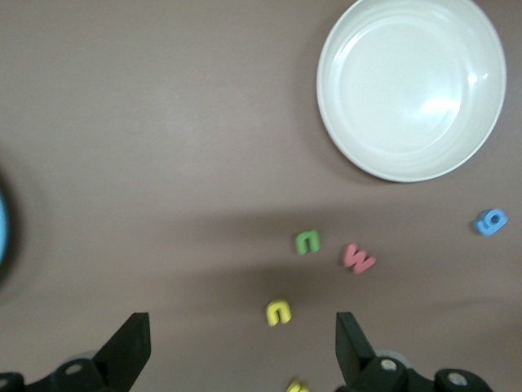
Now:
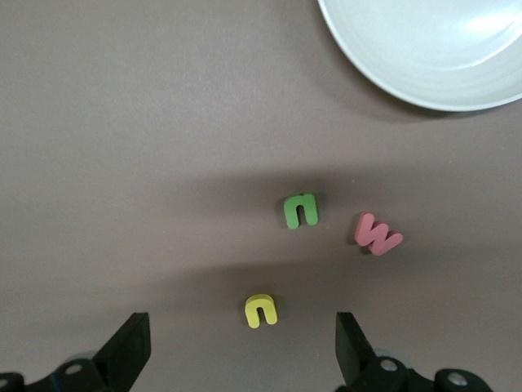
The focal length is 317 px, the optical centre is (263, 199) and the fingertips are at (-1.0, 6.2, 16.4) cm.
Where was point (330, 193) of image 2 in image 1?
[327, 230]
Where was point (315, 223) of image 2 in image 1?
[317, 250]
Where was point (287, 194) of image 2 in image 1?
[298, 230]
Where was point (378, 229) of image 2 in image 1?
[359, 254]
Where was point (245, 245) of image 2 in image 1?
[268, 265]
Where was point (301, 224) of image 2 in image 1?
[307, 251]
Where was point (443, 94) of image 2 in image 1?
[396, 169]
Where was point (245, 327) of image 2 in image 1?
[265, 325]
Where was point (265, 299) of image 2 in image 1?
[282, 303]
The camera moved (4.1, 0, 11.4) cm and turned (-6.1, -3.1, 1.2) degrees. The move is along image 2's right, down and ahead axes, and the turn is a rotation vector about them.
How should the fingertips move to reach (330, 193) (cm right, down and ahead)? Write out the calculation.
In image 1: (327, 230)
Lens distortion: small
Without the rotation = (327, 230) rotated by (6.1, 3.1, -1.2) degrees = (345, 195)
Disparity in x = 345 - 330 = 15 px
Pixels from centre = 345 - 263 = 82 px
Depth = (focal length × move right - pixels from centre × move ahead) / disparity = (317 × 4.1 - 82 × 11.4) / 15 = (1299.7 - 934.8) / 15 = 364.9 / 15 = 24.3 cm
Right of the camera = (x - centre x) × depth / focal length = (330 - 263) × 24.3 / 317 = 5.1 cm
Down from the camera = (y - centre y) × depth / focal length = (193 - 199) × 24.3 / 317 = -0.5 cm
Offset = (right, down, depth) - fingertips = (5.1, -0.5, 24.3) - (-1.0, 6.2, 16.4) = (6.1, -6.7, 7.9) cm
Is that point where the fingertips would close? no
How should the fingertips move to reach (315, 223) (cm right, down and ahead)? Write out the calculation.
In image 1: (317, 250)
Lens distortion: small
Without the rotation = (317, 250) rotated by (6.1, 3.1, -1.2) degrees = (335, 215)
Disparity in x = 335 - 315 = 20 px
Pixels from centre = 335 - 263 = 72 px
Depth = (focal length × move right - pixels from centre × move ahead) / disparity = (317 × 4.1 - 72 × 11.4) / 20 = (1299.7 - 820.8) / 20 = 478.9 / 20 = 23.9 cm
Right of the camera = (x - centre x) × depth / focal length = (315 - 263) × 23.9 / 317 = 3.9 cm
Down from the camera = (y - centre y) × depth / focal length = (223 - 199) × 23.9 / 317 = 1.8 cm
Offset = (right, down, depth) - fingertips = (3.9, 1.8, 23.9) - (-1.0, 6.2, 16.4) = (4.9, -4.4, 7.5) cm
Is that point where the fingertips would close? no
